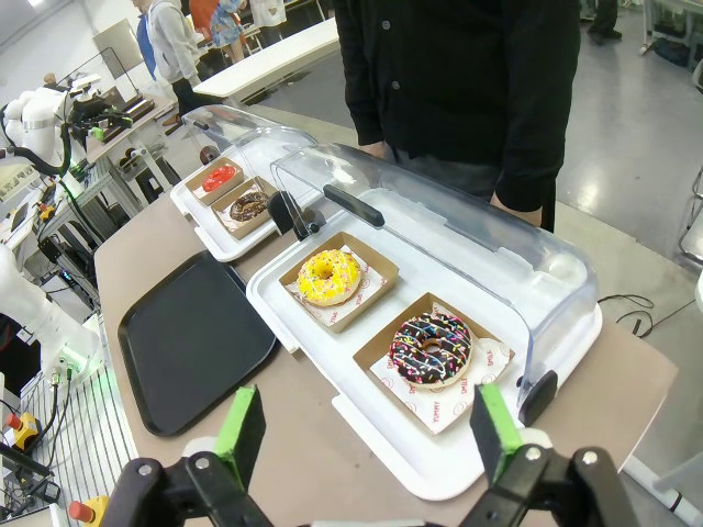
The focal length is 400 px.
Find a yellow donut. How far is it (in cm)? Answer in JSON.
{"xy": [331, 277], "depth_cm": 56.2}
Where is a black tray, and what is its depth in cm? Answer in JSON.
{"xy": [193, 337], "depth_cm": 66.7}
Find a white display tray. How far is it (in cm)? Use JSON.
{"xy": [441, 466], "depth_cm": 36.5}
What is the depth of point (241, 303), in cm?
66.9
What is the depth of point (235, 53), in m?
3.036
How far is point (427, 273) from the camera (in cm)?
53.5
